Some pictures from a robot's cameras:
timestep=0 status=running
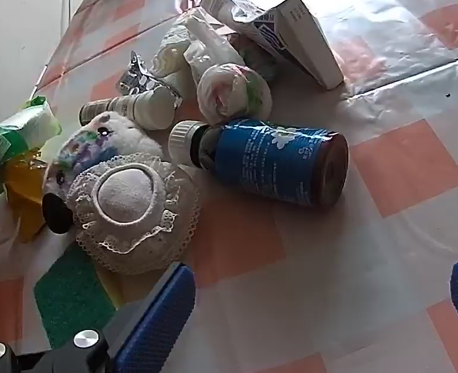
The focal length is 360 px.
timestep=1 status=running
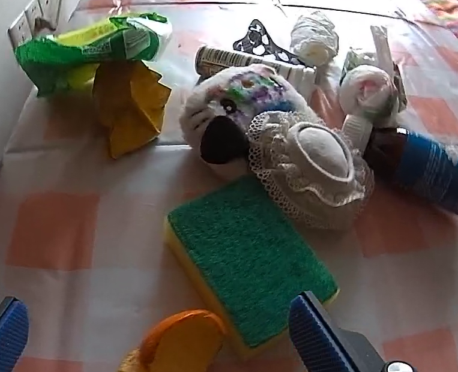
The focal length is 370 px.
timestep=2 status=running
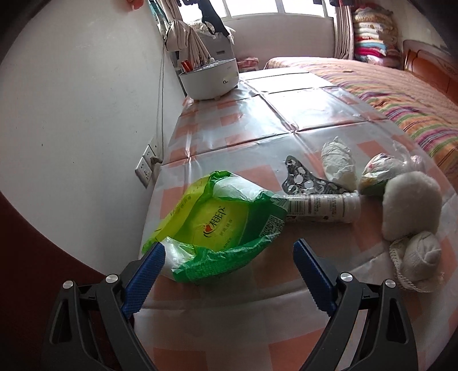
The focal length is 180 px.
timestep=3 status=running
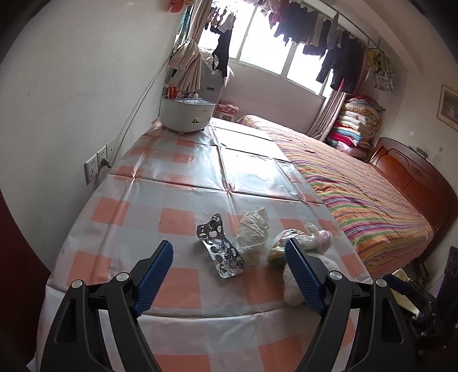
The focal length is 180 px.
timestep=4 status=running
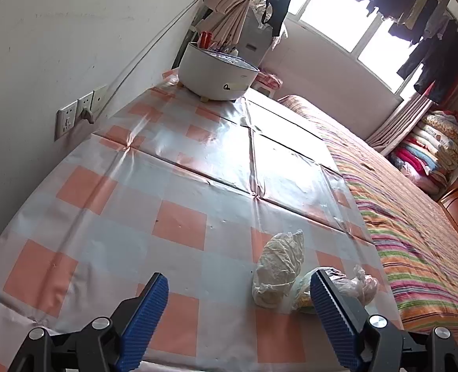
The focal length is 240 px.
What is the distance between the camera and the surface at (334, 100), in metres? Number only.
2.503
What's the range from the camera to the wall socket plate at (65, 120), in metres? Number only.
0.523
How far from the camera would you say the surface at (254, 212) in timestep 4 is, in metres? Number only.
0.331
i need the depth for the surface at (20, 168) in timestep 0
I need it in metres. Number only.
0.275
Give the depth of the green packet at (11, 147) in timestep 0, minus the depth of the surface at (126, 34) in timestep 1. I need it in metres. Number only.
0.052
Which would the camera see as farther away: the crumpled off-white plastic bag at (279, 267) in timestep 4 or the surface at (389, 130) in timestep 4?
surface at (389, 130) in timestep 4
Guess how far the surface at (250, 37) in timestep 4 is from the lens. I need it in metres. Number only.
1.697
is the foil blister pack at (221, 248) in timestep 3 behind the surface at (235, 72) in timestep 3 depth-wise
no
